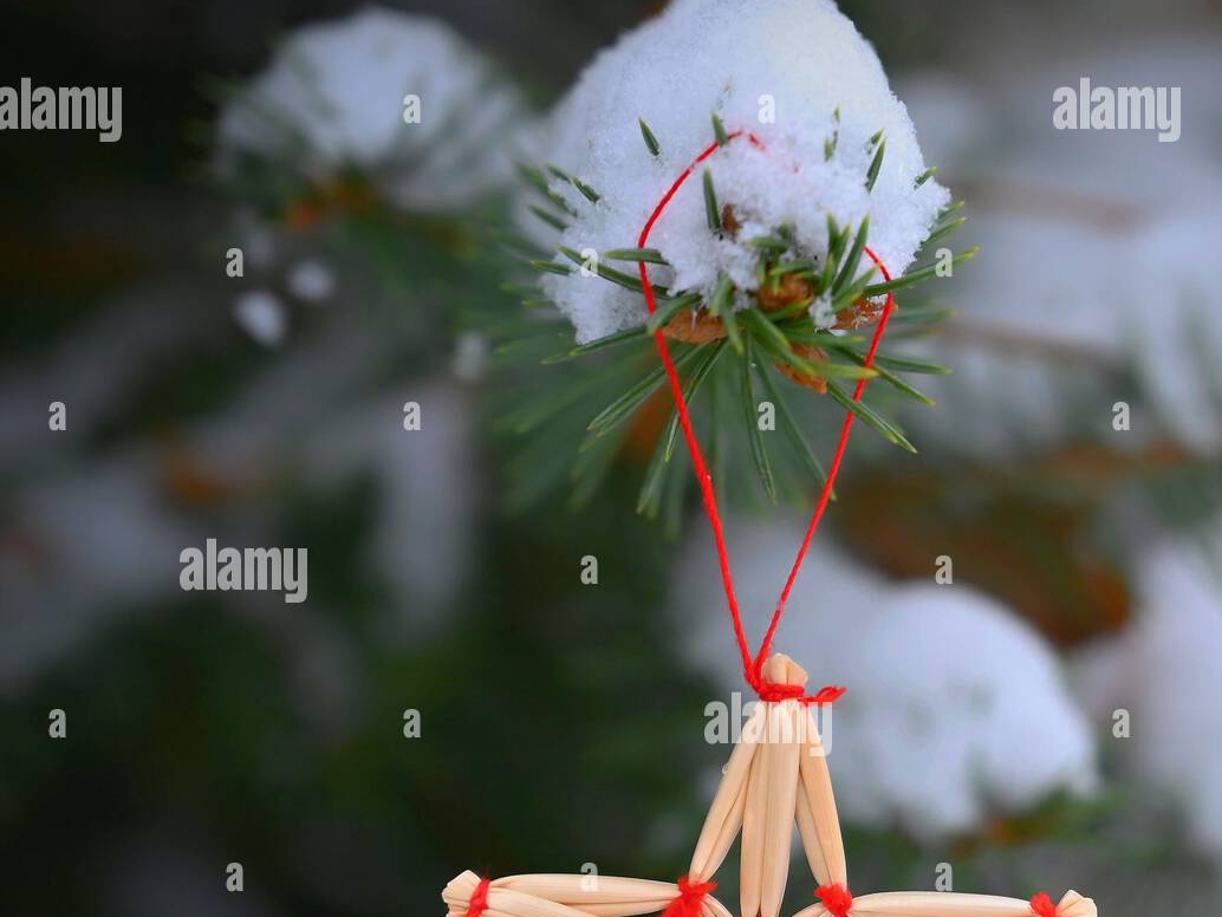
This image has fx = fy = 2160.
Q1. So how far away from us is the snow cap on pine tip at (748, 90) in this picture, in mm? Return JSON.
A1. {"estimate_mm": 202}

